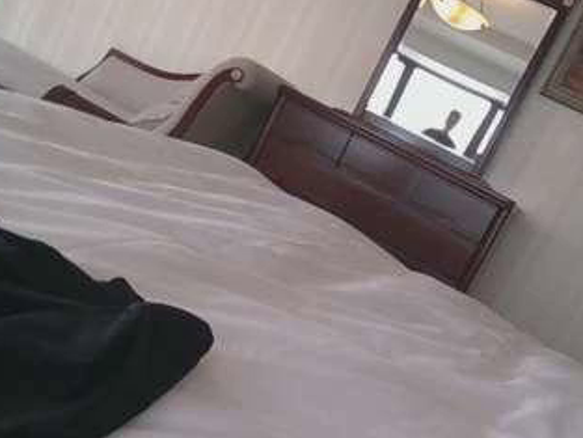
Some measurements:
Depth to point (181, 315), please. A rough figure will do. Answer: roughly 52 cm
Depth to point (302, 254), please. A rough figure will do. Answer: roughly 105 cm
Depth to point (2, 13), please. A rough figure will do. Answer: roughly 444 cm
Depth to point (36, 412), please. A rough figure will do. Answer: roughly 37 cm
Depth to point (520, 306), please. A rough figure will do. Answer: roughly 343 cm
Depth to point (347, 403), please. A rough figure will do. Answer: roughly 60 cm
